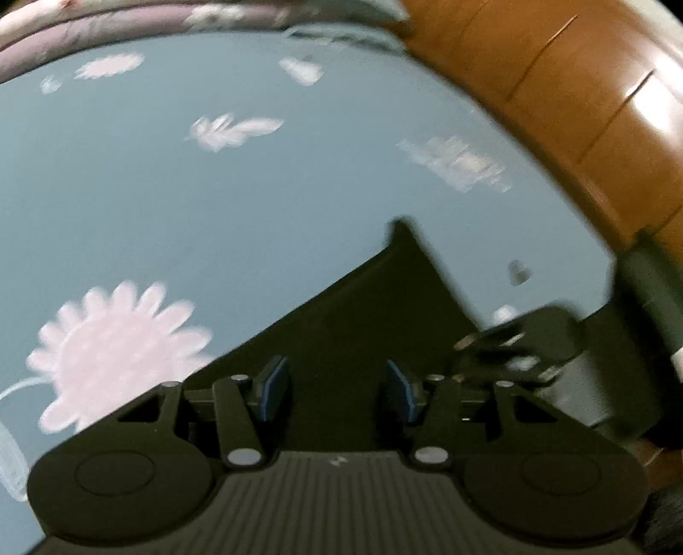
Which of the two, the blue flowered sheet at <214, 205> or the wooden board at <576, 98>, is further from the camera? Tell me briefly.
Answer: The wooden board.
How much further from the lens than pixel <189, 97> is pixel <356, 97>? Tell me briefly.
Answer: Something like 13.1 centimetres.
Depth of pixel <544, 92> from the viewer? Tell me briefly.
Answer: It's 56.3 centimetres away.
Is the separation between pixel <206, 307> and the camera under 9 centimetres? Reply YES or NO.
Answer: NO
Length of the straight line joining the blue flowered sheet at <214, 205> and pixel <189, 97>? Tell me briefly.
Answer: I get 22.6 centimetres.
How far is pixel <477, 365> located from the wooden board at <576, 98>? Tell me briefly.
Answer: 77.5 centimetres
How far into the scene is pixel <423, 224>, counting from the camera? Tell me briefly.
Answer: It's 32.4 centimetres away.
